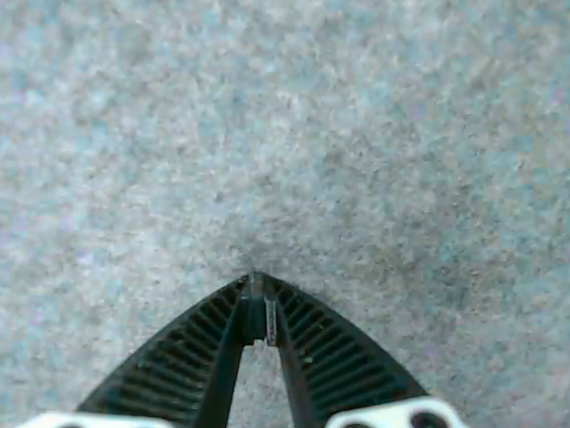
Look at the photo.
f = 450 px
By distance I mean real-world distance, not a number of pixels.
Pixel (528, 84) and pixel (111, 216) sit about 10.4 cm from each other.
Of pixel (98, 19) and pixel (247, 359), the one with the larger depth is pixel (247, 359).
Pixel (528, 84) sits 10.4 cm from the camera.
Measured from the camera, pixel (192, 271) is 11.7 cm away.
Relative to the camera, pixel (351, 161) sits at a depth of 10.9 cm.
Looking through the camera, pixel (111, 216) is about 11.2 cm away.
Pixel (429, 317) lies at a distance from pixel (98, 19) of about 11.0 cm.
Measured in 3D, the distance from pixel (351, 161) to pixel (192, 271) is 4.9 cm.
